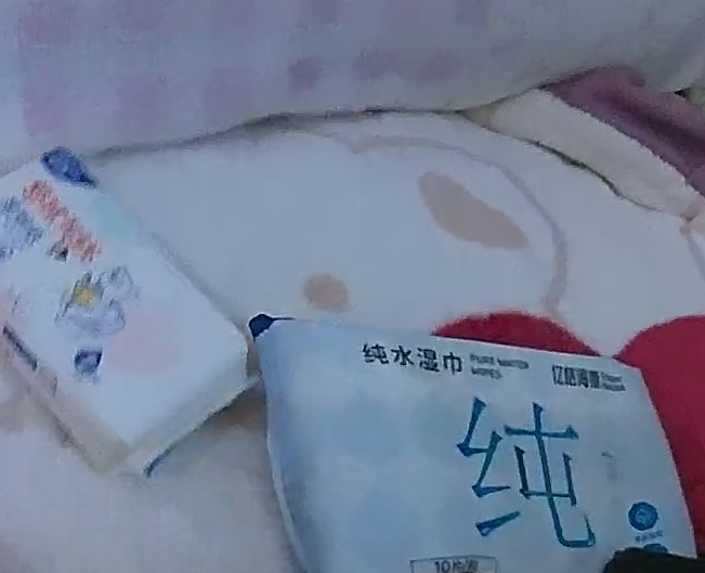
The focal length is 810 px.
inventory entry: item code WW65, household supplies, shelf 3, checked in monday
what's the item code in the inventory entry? the item code is WW65.
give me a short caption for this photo two soft packs on a bed
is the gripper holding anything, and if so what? nothing that can be seen
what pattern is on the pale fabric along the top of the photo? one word checkered
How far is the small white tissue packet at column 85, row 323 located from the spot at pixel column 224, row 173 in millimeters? About 75 mm
